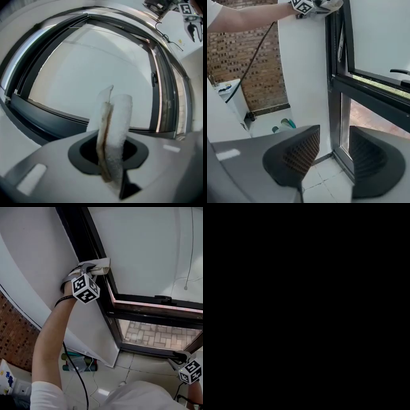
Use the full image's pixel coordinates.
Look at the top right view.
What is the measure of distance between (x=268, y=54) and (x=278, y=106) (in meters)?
0.96

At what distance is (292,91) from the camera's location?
0.59 meters

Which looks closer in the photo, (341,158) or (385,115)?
(385,115)

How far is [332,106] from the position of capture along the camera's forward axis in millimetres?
683

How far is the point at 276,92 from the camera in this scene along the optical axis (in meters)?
1.77

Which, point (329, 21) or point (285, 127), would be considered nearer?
point (329, 21)

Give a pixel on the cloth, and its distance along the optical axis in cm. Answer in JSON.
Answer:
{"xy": [329, 4], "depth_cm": 29.5}

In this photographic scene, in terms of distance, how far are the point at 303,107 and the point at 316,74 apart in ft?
0.78

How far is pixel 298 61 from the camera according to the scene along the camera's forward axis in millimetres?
514

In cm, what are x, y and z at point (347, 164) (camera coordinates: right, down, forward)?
(31.8, 58.5, 76.3)

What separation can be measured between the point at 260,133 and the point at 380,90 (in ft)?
5.47

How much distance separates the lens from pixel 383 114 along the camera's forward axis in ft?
0.91

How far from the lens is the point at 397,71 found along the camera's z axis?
9.69 inches

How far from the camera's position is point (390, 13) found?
0.586ft

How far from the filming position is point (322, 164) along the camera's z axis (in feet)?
3.12

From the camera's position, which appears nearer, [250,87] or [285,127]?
[285,127]

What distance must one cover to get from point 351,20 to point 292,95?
22.60 inches

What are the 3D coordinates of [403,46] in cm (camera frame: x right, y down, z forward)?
(34.6, -19.3, 20.0)
